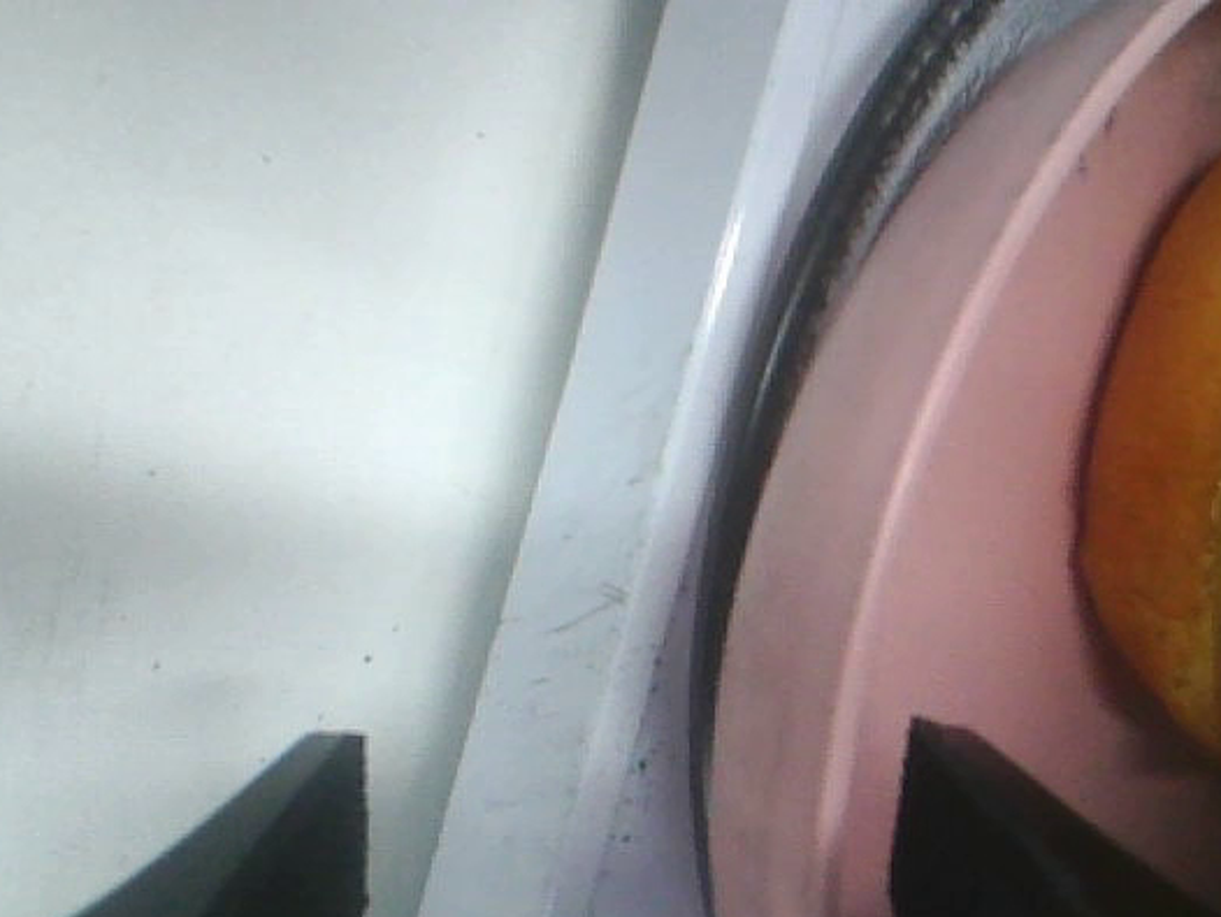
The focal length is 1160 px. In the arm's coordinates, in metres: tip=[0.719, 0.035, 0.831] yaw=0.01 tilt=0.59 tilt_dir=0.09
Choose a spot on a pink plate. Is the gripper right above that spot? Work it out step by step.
Pink plate: pixel (1168, 80)
Going straight down, the gripper lands at: (370, 596)
Offset right in the picture: about 0.106 m
Offset up in the picture: about 0.075 m
Picture right, in the arm's axes = (cos(yaw), sin(yaw)) = (cos(0.01), sin(0.01)) = (1.000, 0.010)
Picture up, in the arm's axes = (-sin(yaw), cos(yaw)) = (-0.010, 1.000)
Move = offset right * picture right + offset up * picture up = 0.106 * (1.000, 0.010) + 0.075 * (-0.010, 1.000) = (0.105, 0.076) m
Target = tip + move = (0.719, 0.035) + (0.105, 0.076) = (0.824, 0.111) m
Distance to move = sqrt(0.105^2 + 0.076^2) = 0.130 m
Lined up (within 0.02 m)? 0.130 >= 0.02, so no
